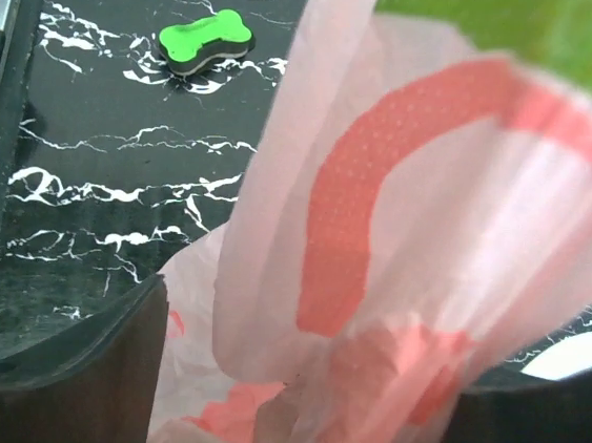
Seen from the camera, which is farther off, the point at <118, 189> or the point at <31, 373>?
Answer:
The point at <118, 189>.
Using depth, how far is the point at <250, 104> from the point at <31, 373>?
Answer:
33.1 centimeters.
Taking depth into account, what's the distance between the point at <128, 438> and the point at <118, 189>?
Answer:
24.6 centimeters.
Range to the point at <195, 195>?
Answer:
33.3 centimeters.
From the camera, how far is the point at <5, 165>?
Answer:
30.2 centimeters.
Could you estimate how far the point at <128, 438> is from the camera?
Answer:
10.2 centimeters.
